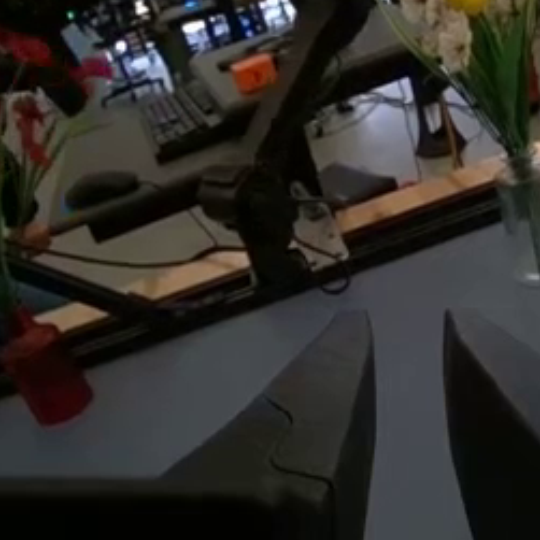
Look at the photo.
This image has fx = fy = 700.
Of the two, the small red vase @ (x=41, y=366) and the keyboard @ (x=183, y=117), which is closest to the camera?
The small red vase.

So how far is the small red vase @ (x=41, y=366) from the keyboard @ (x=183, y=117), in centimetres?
65.3 cm.

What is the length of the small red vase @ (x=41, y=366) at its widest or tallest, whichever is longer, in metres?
0.113 m.

